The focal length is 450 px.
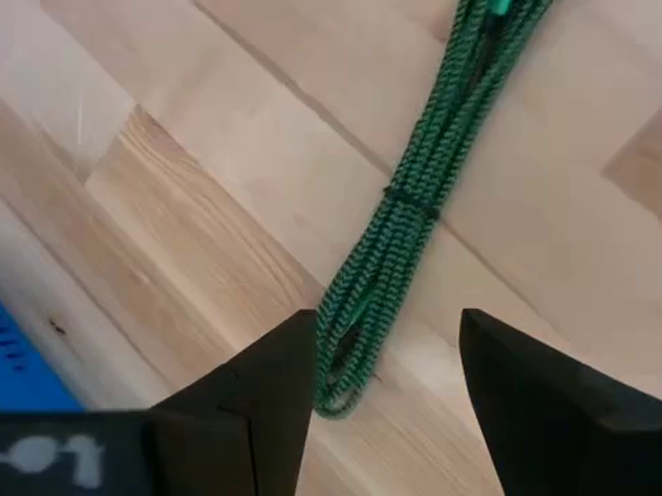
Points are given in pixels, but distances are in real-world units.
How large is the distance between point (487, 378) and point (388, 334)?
0.218 ft

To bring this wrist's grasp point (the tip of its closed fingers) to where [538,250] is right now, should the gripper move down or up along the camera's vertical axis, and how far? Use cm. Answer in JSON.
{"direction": "up", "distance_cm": 2.0}

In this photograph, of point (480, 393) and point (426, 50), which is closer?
point (480, 393)

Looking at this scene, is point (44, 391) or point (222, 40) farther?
point (44, 391)

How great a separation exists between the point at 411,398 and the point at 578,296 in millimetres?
64

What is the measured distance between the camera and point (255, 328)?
172 millimetres

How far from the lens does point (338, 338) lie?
0.152 m

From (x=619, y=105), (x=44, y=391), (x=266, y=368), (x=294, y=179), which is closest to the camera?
(x=266, y=368)

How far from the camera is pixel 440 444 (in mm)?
151

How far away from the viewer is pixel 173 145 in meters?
0.179

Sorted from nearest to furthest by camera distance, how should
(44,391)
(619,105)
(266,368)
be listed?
1. (266,368)
2. (619,105)
3. (44,391)

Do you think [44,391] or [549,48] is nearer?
[549,48]

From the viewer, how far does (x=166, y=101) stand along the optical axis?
0.179 m

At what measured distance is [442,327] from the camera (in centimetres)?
14.9

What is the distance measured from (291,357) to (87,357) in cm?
15.9

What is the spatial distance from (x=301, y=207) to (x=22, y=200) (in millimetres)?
135

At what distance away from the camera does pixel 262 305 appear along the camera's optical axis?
6.70 inches

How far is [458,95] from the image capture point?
13.7 centimetres

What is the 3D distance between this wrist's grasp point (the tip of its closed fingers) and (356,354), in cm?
4.6

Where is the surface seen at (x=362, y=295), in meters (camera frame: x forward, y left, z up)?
(0.149, -0.011, -0.016)

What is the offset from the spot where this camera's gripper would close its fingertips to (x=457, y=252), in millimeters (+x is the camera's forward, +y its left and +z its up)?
(37, -26, 19)

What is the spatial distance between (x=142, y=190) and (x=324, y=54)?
3.58 inches

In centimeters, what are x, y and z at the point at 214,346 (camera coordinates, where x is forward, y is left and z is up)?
(17.8, 4.6, -3.9)

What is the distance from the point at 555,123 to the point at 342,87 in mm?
70

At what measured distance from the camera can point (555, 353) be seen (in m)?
0.078

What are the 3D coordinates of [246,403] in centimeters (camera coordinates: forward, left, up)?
(6.3, 1.2, -2.2)

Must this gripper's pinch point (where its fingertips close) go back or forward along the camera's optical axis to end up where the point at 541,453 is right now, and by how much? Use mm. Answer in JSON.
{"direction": "back", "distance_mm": 40}
